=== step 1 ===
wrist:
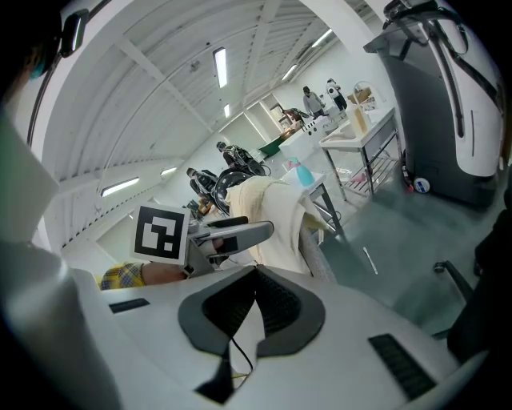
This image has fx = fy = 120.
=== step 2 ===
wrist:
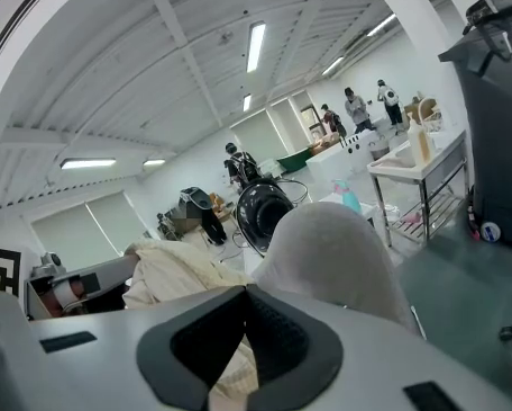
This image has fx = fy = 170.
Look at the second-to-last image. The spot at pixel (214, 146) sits 15.0 feet from the camera.
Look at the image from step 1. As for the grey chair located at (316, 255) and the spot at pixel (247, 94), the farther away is the spot at pixel (247, 94).
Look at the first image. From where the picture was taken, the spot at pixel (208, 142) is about 14.7 feet away.
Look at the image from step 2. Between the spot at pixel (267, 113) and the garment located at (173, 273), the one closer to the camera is the garment located at (173, 273).
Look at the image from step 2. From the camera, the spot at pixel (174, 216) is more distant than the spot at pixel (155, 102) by 9.2 feet.
